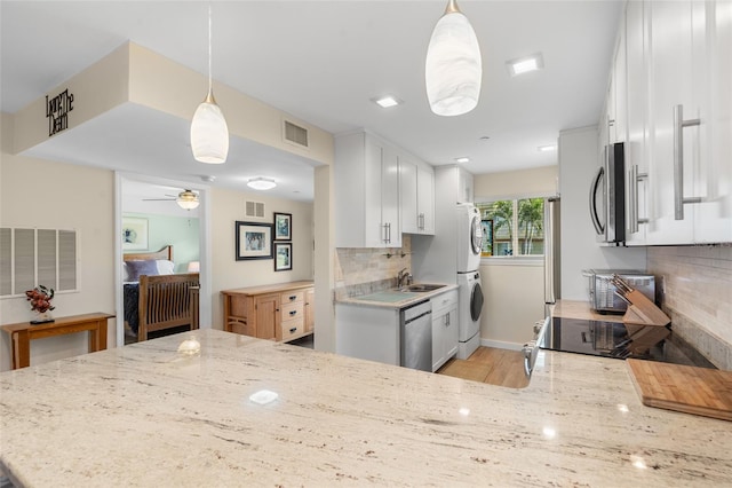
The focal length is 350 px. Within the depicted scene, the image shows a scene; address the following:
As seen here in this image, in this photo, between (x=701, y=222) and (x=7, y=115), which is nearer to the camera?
(x=701, y=222)

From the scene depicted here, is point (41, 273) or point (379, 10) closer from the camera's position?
point (379, 10)

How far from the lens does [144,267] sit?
6625 millimetres

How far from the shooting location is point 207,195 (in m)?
4.50

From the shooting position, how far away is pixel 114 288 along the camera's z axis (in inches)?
131

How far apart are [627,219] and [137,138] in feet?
9.03

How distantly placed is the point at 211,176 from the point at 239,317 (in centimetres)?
178

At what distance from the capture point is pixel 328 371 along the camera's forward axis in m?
1.21

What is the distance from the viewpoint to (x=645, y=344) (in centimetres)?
153

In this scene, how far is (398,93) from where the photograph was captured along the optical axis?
2377 mm

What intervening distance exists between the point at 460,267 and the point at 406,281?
685mm

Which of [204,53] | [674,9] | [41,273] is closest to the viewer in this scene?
[674,9]

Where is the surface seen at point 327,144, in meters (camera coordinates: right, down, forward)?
(-0.35, -0.90, 3.19)

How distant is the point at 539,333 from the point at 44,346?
374 centimetres

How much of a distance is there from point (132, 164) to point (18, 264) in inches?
45.2

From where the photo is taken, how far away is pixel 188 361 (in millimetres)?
1336

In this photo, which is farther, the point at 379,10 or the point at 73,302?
the point at 73,302

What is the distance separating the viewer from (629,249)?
2742mm

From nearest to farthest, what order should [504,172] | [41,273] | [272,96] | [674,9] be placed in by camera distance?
[674,9], [272,96], [41,273], [504,172]

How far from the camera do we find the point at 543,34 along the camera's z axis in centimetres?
174

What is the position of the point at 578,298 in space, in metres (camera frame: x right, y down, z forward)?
(1.79, 0.46, 2.96)

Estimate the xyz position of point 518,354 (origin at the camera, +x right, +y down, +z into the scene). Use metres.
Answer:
(1.95, 1.41, 4.48)

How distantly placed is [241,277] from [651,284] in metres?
4.52
